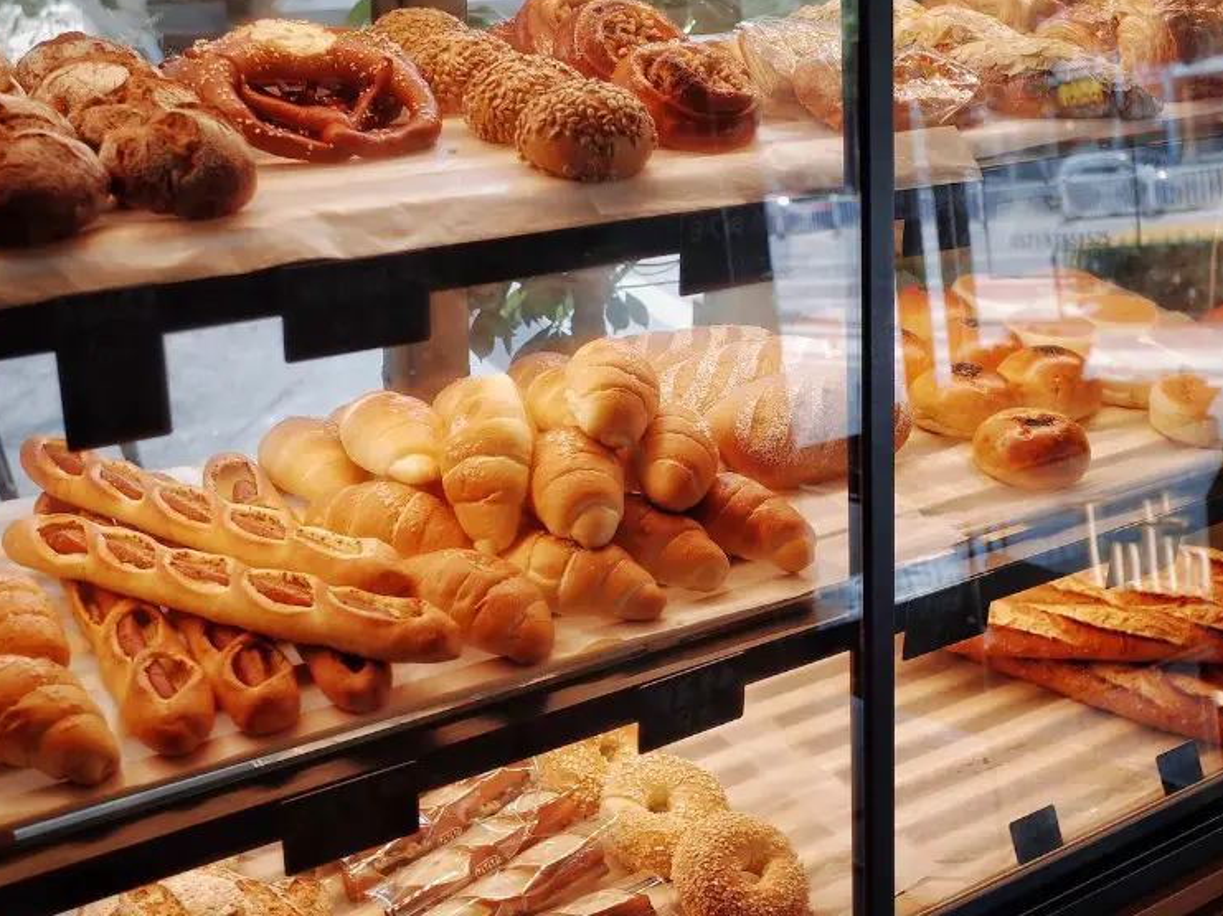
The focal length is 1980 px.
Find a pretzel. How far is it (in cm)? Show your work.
Location: (314, 89)
Endpoints: (175, 61), (439, 119)
Apparent size = sqrt((439 - 175)^2 + (119 - 61)^2) = 270 px
True size ≈ 18.0 cm
Depth = focal length * true size / apparent size = 1980 * 18.0 / 270 = 132.0 cm
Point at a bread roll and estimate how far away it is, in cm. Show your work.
Location: (486, 458)
Endpoints: (481, 375), (494, 553)
Apparent size = sqrt((494 - 481)^2 + (553 - 375)^2) = 178 px
True size ≈ 12.4 cm
Depth = focal length * true size / apparent size = 1980 * 12.4 / 178 = 137.9 cm
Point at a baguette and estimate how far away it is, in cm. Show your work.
Location: (238, 590)
Endpoints: (2, 535), (458, 644)
Apparent size = sqrt((458 - 2)^2 + (644 - 535)^2) = 469 px
True size ≈ 30.1 cm
Depth = focal length * true size / apparent size = 1980 * 30.1 / 469 = 127.1 cm
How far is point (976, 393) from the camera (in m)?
1.73
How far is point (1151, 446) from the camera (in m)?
1.75
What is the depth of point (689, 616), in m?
1.38
